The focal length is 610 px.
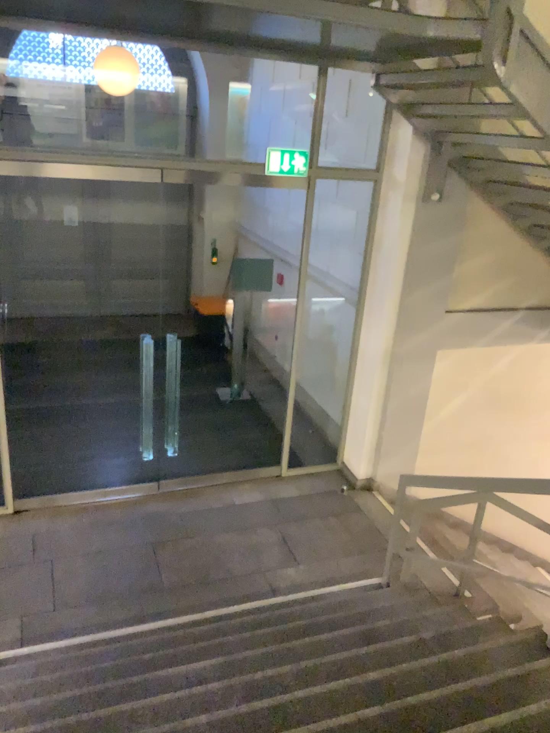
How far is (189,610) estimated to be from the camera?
4168mm

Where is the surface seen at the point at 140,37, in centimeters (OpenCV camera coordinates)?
(-83, -201, 383)

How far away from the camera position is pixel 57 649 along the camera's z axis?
3.61m

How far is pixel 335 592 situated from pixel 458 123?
135 inches

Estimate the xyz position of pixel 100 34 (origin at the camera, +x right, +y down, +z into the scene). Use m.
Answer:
(-1.07, -1.99, 3.77)

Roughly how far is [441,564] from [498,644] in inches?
66.4

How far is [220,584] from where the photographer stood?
4.55 meters

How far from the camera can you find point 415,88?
4.20m

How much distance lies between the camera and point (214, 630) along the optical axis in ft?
12.1

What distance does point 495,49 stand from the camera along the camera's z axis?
3213mm

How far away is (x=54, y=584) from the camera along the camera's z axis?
14.7 feet

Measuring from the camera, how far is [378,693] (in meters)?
2.62

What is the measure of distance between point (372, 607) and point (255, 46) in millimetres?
3692

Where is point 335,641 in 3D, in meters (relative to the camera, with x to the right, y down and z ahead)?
(0.33, 1.51, 3.27)

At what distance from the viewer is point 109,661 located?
3.33 m
